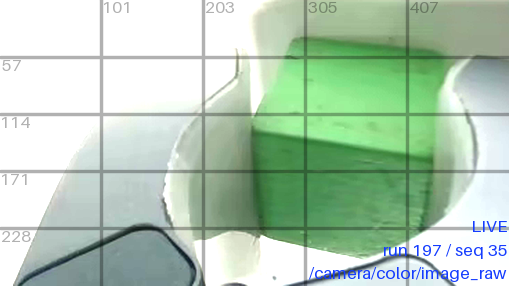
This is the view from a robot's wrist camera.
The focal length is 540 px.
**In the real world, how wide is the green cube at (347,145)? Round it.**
about 4cm

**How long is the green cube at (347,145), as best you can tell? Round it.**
about 5cm

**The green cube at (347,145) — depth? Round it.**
about 11cm

